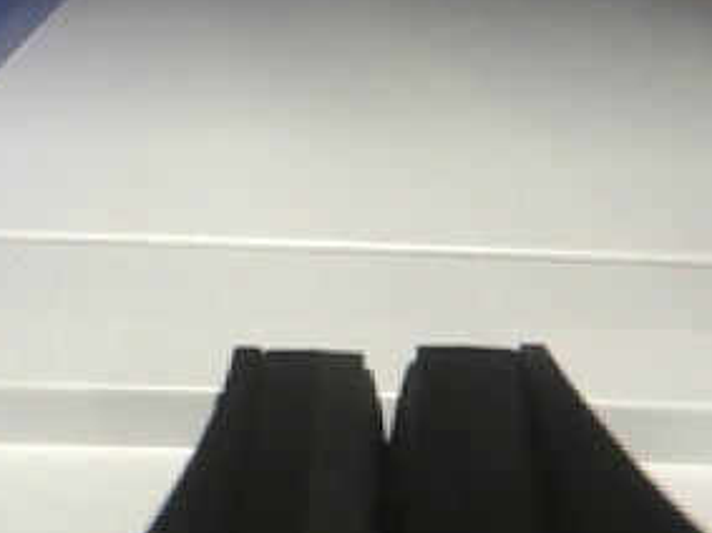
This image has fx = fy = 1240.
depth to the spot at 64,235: 25.8 cm
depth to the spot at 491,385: 10.3 cm
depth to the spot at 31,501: 19.6 cm
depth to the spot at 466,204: 28.4 cm
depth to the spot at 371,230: 27.2 cm
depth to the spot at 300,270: 25.2 cm
